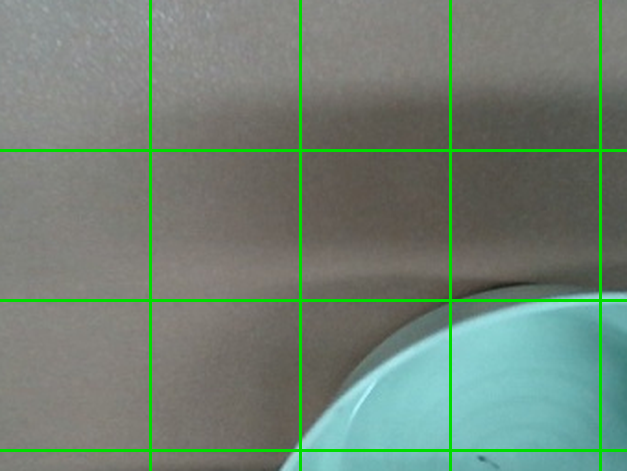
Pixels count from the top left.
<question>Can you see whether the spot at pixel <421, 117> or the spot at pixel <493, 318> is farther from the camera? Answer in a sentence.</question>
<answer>Measured from the camera, the farther of the spot at pixel <421, 117> and the spot at pixel <493, 318> is the spot at pixel <421, 117>.</answer>
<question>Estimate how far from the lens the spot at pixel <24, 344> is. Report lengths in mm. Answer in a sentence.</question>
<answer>The range from the camera to the spot at pixel <24, 344> is 158 mm.</answer>
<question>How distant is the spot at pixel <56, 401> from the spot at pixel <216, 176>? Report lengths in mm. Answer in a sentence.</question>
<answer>The distance separating the spot at pixel <216, 176> and the spot at pixel <56, 401> is roughly 64 mm.</answer>
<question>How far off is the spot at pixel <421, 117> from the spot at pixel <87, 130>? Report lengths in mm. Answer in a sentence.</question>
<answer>The straight-line distance between the spot at pixel <87, 130> and the spot at pixel <421, 117> is 67 mm.</answer>
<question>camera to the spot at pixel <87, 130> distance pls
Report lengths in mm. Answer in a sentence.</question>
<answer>Looking through the camera, the spot at pixel <87, 130> is about 148 mm away.</answer>
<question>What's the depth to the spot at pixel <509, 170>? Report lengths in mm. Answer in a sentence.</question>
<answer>The spot at pixel <509, 170> sits 147 mm from the camera.</answer>
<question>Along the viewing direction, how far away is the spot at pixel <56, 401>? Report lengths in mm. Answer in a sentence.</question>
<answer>The estimated depth of the spot at pixel <56, 401> from the camera is 161 mm.</answer>
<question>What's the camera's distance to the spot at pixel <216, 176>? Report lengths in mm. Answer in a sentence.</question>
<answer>Relative to the camera, the spot at pixel <216, 176> sits at a depth of 149 mm.</answer>
